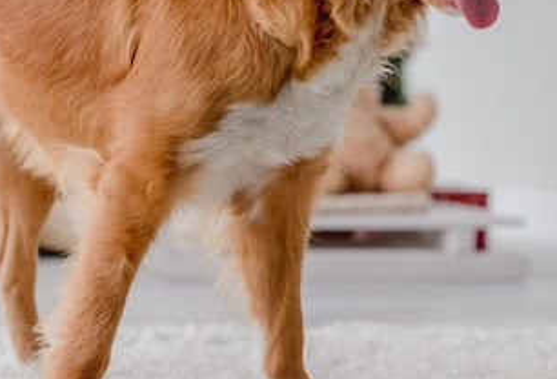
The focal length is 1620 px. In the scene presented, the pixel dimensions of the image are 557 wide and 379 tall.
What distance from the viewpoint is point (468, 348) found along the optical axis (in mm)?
2697

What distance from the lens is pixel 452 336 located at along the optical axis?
2.81 meters

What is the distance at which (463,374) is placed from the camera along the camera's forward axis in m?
2.46

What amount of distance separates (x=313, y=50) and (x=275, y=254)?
35cm

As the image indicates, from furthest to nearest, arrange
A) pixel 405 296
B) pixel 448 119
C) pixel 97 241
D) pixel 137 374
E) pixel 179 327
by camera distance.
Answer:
pixel 448 119 > pixel 405 296 > pixel 179 327 > pixel 137 374 > pixel 97 241

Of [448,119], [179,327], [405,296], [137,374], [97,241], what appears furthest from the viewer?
[448,119]

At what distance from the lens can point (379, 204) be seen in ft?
13.4

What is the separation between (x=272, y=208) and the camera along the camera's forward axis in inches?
86.0

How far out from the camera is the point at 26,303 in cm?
257

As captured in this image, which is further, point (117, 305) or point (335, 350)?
point (335, 350)

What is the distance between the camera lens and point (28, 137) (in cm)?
234

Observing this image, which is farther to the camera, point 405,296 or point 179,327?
point 405,296

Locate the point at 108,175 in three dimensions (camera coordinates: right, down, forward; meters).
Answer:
(-0.21, -0.02, 2.01)

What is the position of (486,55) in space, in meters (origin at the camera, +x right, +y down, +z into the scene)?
(0.72, -0.46, 5.55)

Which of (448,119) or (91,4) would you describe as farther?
(448,119)

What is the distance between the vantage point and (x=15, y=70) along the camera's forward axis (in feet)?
7.23

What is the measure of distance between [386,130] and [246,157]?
2.33 metres

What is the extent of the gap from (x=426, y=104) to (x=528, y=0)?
45.8 inches

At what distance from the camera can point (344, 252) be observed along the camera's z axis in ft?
13.1

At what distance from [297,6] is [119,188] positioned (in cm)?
31

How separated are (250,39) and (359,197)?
218 cm

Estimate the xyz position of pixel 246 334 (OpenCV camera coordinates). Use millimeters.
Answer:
(-55, 249, 2794)

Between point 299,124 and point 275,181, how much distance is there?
172 mm
